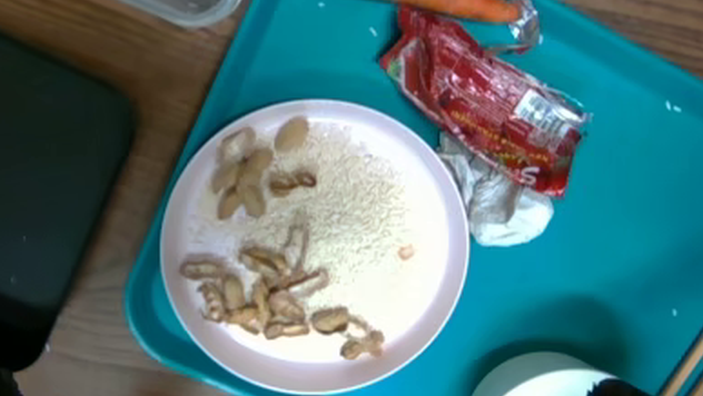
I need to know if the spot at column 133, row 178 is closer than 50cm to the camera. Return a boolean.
True

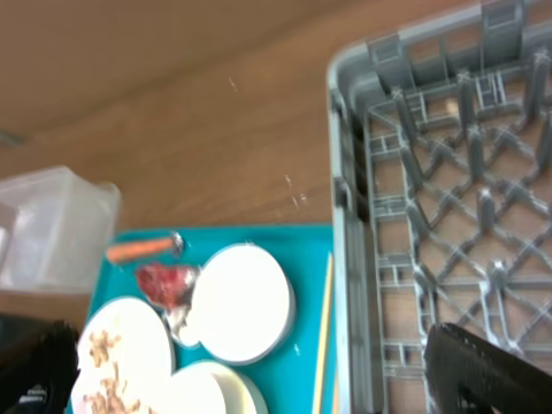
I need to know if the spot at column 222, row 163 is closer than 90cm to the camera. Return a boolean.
True

